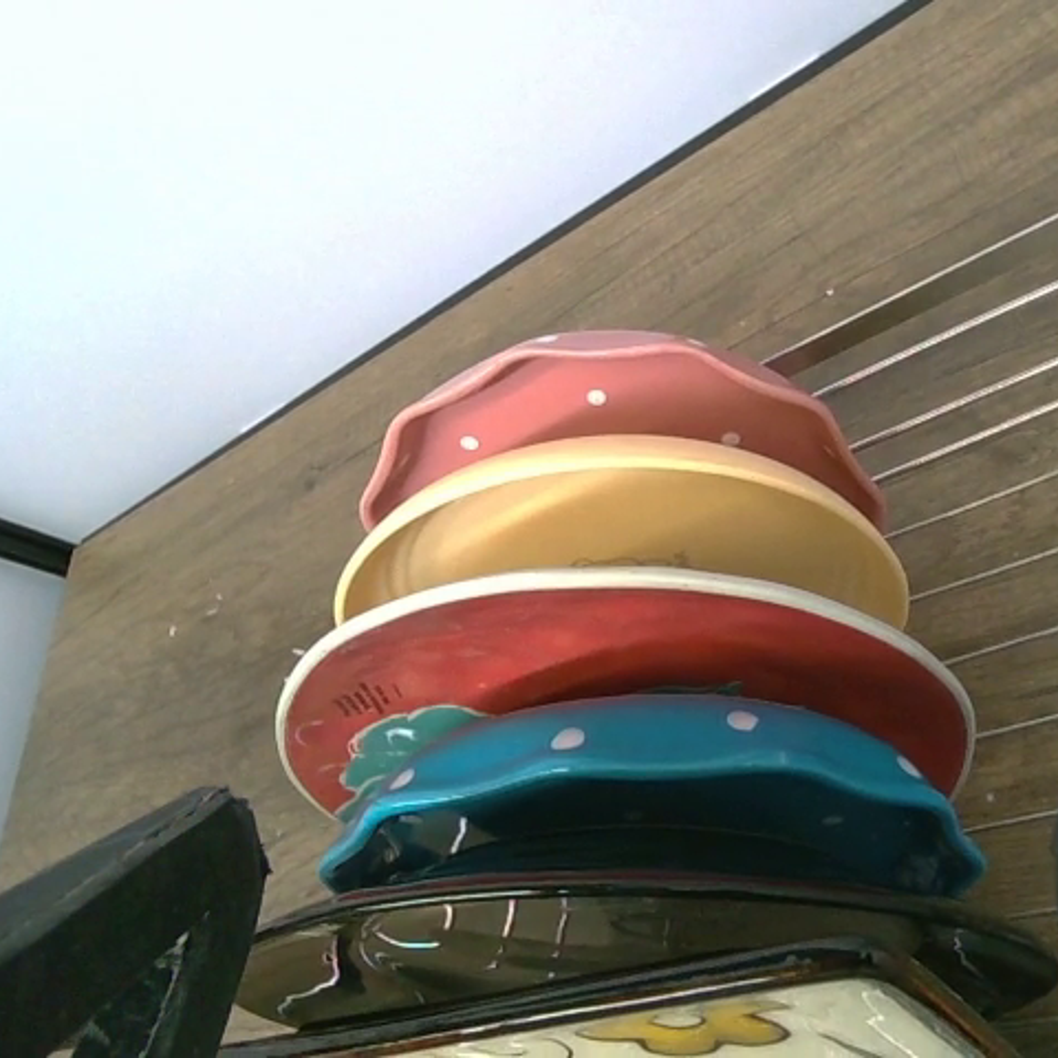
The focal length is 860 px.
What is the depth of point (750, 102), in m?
0.58
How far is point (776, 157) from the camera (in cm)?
52.0
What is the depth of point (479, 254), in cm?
66.0
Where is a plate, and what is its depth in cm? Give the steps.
Position in the image: (585, 501)
Opposite edges: (373, 529), (878, 531)
Size in pixels = √((878 − 373)² + (531 − 529)²) = 505 px
Real size ≈ 15.1 cm
Depth = focal length × real size / size in pixels = 860 × 15.1 / 505 = 25.7 cm
